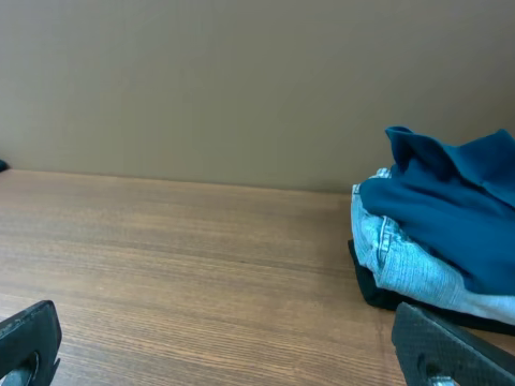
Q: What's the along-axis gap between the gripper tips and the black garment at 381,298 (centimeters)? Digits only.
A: 20.4
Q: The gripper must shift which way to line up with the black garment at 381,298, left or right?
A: right
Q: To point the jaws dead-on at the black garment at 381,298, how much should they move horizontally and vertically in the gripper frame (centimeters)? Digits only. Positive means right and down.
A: 14.8, 17.4
